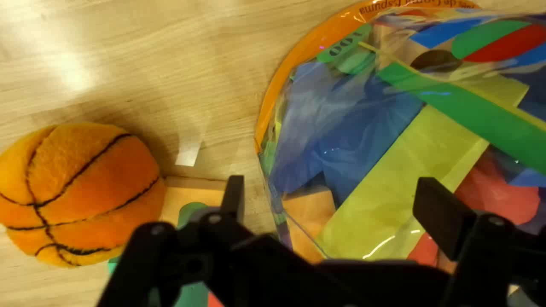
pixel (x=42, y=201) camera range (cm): 23.7
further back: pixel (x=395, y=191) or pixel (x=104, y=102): pixel (x=104, y=102)
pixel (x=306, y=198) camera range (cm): 22.7
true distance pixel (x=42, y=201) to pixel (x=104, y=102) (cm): 11.2
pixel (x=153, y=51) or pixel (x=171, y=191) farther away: pixel (x=171, y=191)
